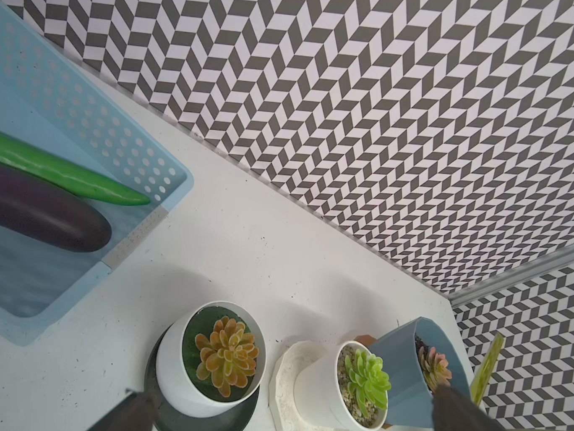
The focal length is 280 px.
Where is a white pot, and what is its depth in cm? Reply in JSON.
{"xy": [317, 391], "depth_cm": 33.8}
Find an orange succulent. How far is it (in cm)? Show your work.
Location: (230, 351)
Edges: (197, 377), (253, 338)
Apparent size = √((253 − 197)² + (377 − 338)²) = 68 px
True size ≈ 6.2 cm
Depth = focal length × true size / apparent size = 280 × 6.2 / 68 = 25.5 cm
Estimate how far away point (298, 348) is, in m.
0.41
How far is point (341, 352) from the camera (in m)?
0.35
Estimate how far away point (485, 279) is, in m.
0.86
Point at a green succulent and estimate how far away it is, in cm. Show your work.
Location: (370, 384)
Edges: (348, 388), (386, 373)
Apparent size = √((386 − 348)² + (388 − 373)²) = 41 px
True size ≈ 4.8 cm
Depth = focal length × true size / apparent size = 280 × 4.8 / 41 = 32.8 cm
